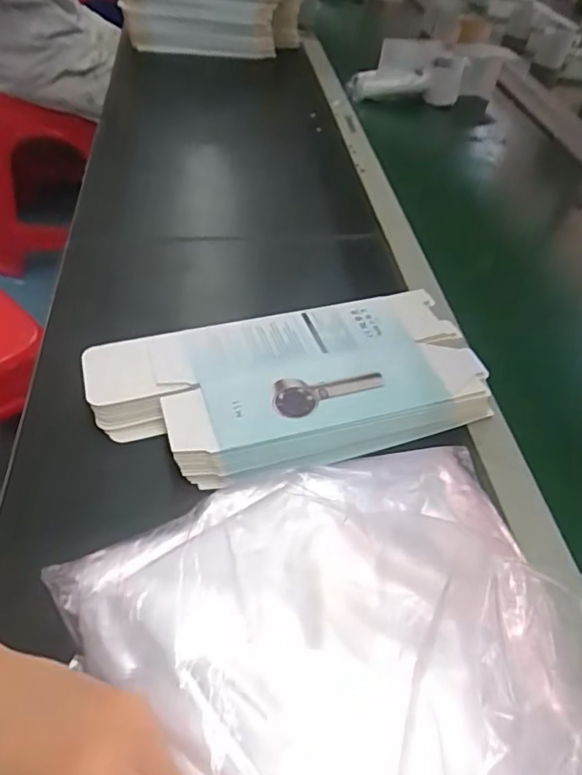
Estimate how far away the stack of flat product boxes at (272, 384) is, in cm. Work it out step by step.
Edge pixels: (99, 427), (478, 359)
Real span ≈ 27.0 cm
Apparent span = sqrt((478 - 99)^2 + (427 - 359)^2) = 385 px
Focal length ≈ 560 px
Distance = focal length * real span / apparent span = 560 * 27.0 / 385 = 39.3 cm
